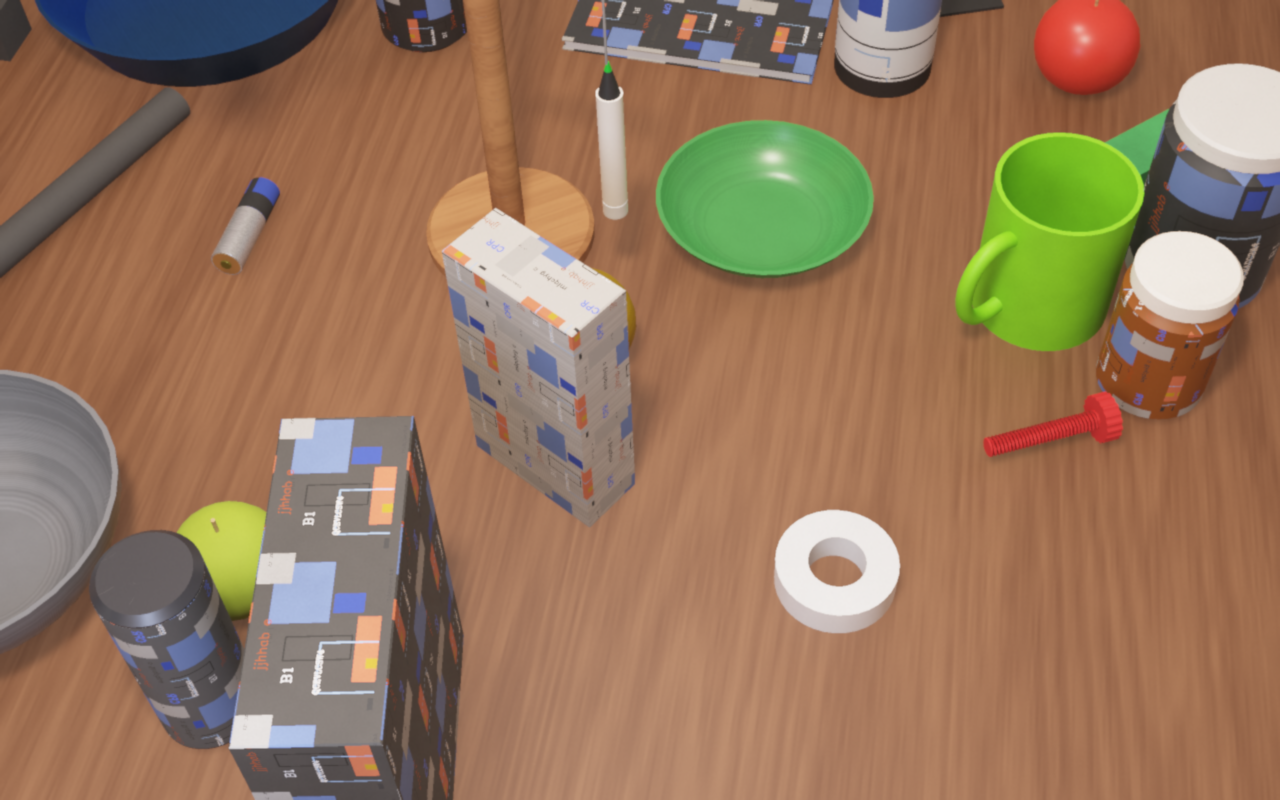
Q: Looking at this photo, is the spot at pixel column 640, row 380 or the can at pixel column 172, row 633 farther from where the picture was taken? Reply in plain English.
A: The spot at pixel column 640, row 380 lies farther out.
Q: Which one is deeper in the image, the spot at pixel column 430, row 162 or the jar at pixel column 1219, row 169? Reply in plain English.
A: The spot at pixel column 430, row 162.
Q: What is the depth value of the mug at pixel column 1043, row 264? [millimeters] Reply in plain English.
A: Approximately 921 mm.
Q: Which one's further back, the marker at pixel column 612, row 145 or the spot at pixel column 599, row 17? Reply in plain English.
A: The spot at pixel column 599, row 17 is the more distant one.
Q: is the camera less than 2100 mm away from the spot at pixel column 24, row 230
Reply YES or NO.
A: YES
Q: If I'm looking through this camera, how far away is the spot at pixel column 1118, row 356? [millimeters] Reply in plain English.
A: About 920 mm from the camera.
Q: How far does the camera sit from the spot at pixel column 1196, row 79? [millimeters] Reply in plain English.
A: Estimated at 925 mm.
